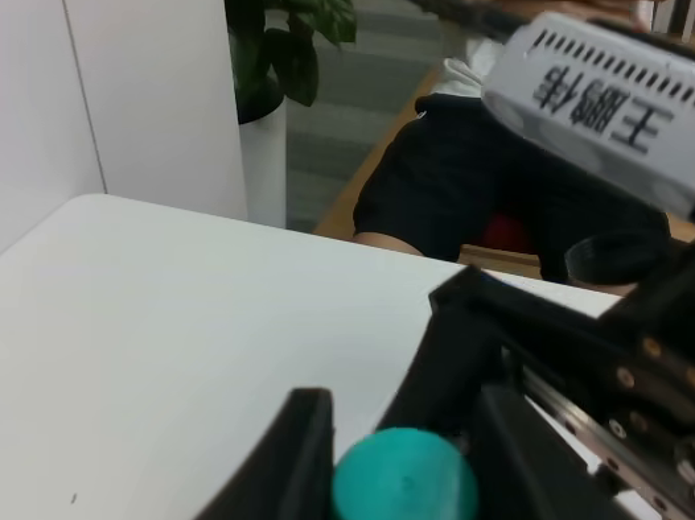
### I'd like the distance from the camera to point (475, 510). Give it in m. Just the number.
0.105

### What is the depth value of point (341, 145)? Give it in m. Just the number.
2.224

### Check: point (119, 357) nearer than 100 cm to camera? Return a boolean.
true

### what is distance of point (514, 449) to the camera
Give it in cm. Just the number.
9.8

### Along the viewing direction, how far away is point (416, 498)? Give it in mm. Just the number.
104

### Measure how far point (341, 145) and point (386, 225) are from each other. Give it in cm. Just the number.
122.1

